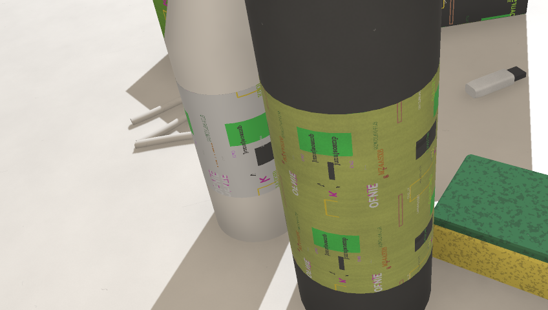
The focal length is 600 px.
the USB stick at (494, 81) z distance from camera: 0.465 metres
the spot at (358, 175) depth: 0.245 metres
the spot at (355, 127) or the spot at (388, 241) farther away: the spot at (388, 241)
the spot at (219, 48) depth estimate: 0.296 metres
the spot at (202, 49) depth estimate: 0.297 metres
the spot at (383, 252) depth: 0.277 metres
